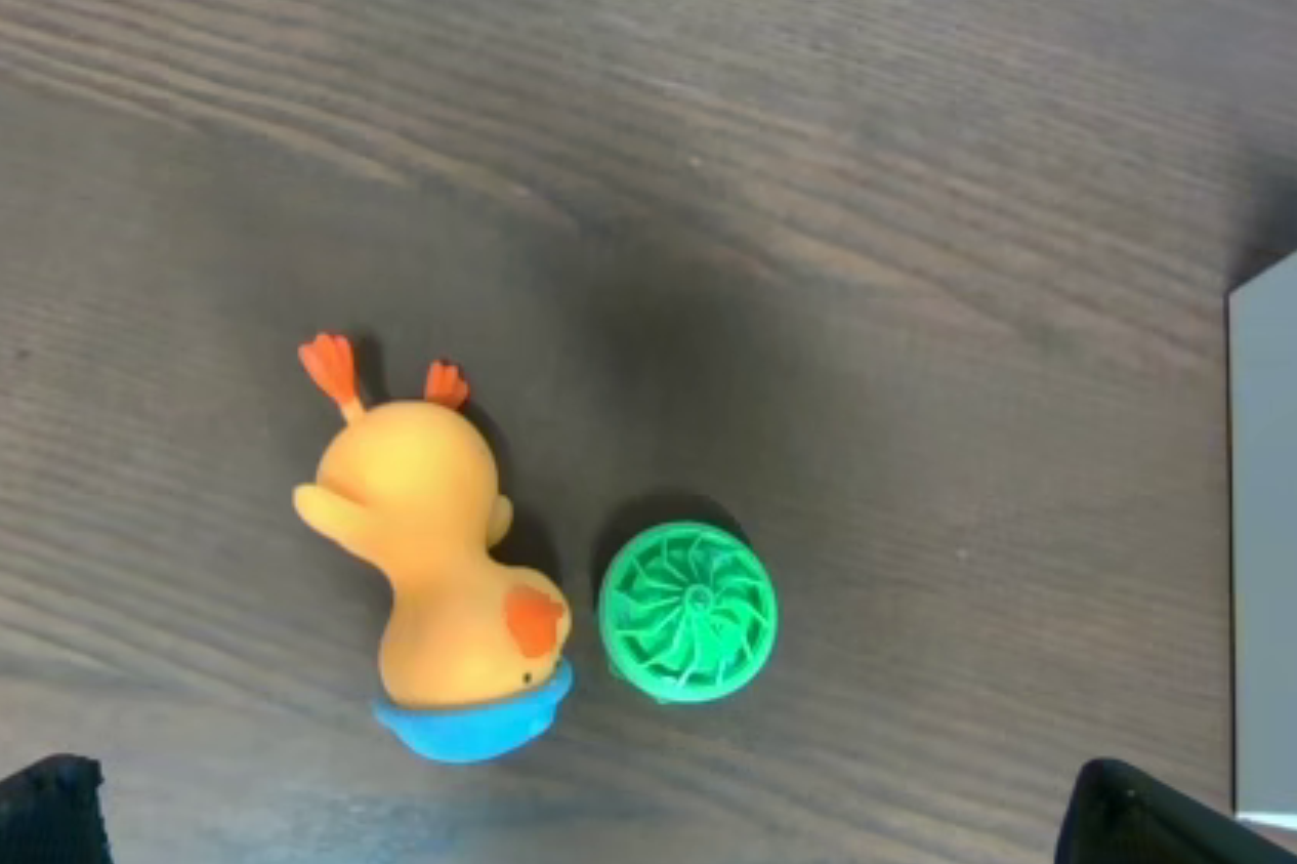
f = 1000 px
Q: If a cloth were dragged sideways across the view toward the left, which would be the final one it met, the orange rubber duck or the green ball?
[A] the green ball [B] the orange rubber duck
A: B
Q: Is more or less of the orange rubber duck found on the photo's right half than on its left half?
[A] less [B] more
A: A
